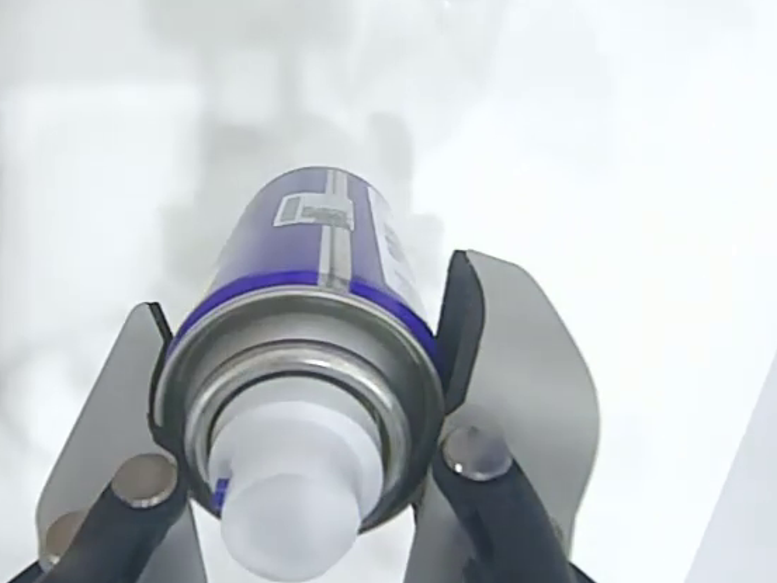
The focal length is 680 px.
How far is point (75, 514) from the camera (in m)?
0.088
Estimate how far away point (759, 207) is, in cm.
22.3
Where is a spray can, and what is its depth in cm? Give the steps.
Position in the image: (297, 388)
Edge pixels: (179, 438), (420, 311)
Size in the image = sqrt((420 - 179)^2 + (438 - 311)^2) = 272 px
Real size ≈ 3.8 cm
Distance from the camera = focal length * real size / size in the image = 680 * 3.8 / 272 = 9.5 cm
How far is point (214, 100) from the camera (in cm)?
22.9
